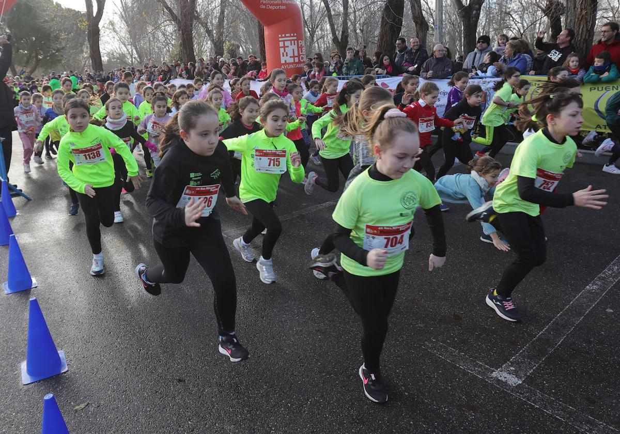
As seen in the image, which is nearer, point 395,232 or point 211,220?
point 395,232

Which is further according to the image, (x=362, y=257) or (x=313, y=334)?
(x=313, y=334)

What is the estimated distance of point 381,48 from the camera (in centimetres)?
1655

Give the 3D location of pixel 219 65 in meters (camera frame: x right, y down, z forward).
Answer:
(-4.00, -6.66, 19.69)

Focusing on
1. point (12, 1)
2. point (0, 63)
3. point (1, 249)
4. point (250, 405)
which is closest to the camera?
point (250, 405)

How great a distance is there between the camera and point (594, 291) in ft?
13.3

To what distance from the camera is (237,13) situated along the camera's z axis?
30.2 m

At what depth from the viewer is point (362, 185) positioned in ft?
8.30

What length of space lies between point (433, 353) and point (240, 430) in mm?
1508

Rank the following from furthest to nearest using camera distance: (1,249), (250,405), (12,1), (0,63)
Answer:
(12,1), (0,63), (1,249), (250,405)

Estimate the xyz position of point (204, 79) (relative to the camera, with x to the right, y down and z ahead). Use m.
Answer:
(-3.99, -5.18, 16.86)

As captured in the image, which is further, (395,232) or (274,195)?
(274,195)

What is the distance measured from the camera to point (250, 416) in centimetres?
281

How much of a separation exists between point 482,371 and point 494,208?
1371mm

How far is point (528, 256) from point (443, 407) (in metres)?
1.46

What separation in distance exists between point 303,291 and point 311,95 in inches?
275

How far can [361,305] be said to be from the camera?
2.70m

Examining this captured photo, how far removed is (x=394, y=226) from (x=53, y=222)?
625 cm

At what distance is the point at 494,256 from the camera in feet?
16.2

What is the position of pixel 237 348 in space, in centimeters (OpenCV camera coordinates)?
(-54, 98, 332)

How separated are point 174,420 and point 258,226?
7.61 feet

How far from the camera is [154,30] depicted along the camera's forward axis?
27.5 m

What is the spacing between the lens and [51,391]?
313cm
